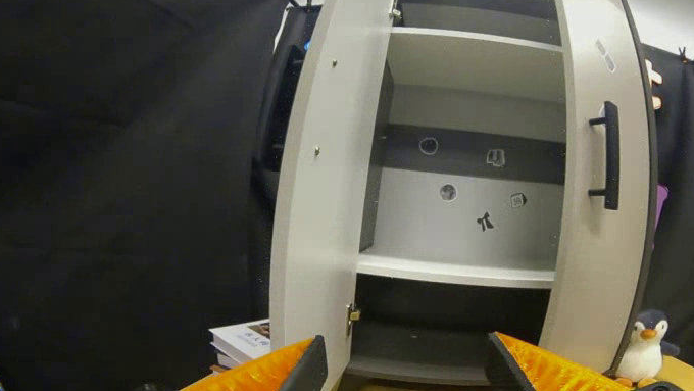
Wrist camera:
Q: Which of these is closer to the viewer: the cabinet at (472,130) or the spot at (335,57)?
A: the spot at (335,57)
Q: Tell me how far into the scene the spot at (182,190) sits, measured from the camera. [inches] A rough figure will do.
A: 32 inches
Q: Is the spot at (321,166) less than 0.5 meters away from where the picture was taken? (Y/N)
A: Y
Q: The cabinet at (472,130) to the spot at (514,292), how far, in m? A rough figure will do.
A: 0.44 meters
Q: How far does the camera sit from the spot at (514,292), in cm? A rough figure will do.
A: 64 centimeters
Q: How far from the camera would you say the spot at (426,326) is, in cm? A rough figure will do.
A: 66 centimeters
